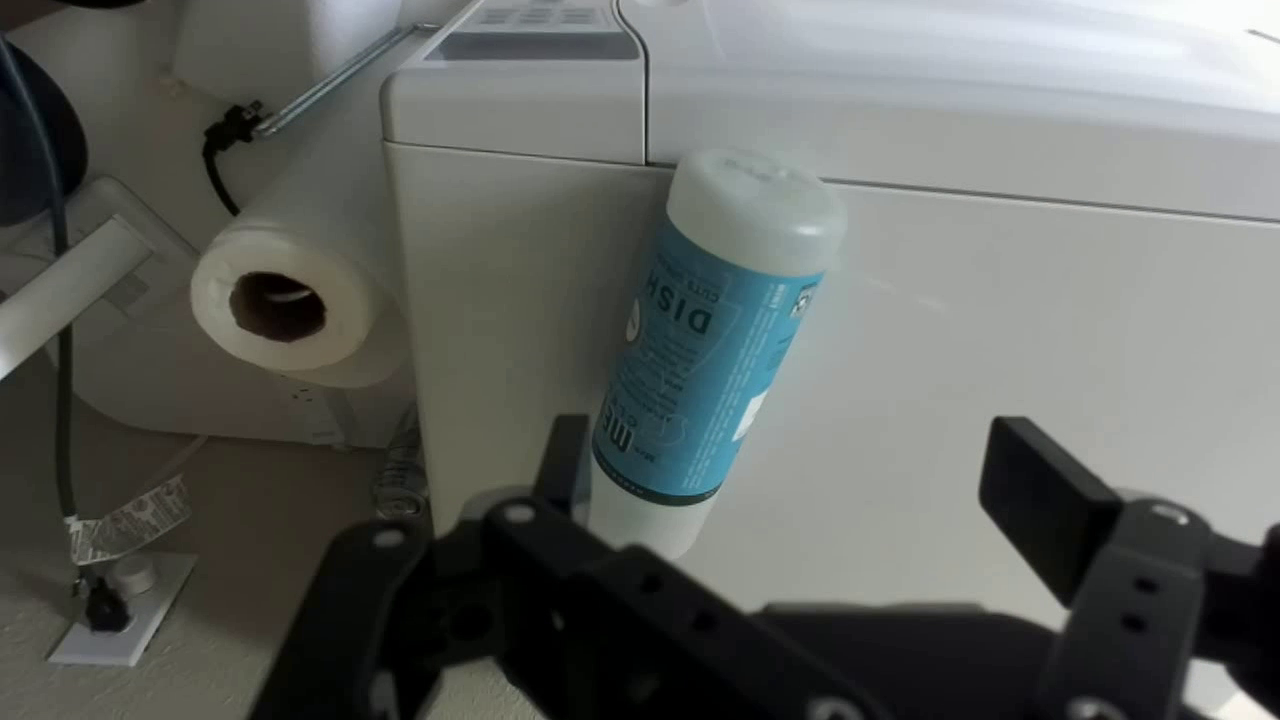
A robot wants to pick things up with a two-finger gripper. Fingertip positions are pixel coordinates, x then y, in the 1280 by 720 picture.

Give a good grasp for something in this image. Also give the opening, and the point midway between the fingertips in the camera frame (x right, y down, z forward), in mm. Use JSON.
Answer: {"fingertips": [[592, 342], [778, 391]], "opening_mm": 80, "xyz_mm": [18, 2, 300]}

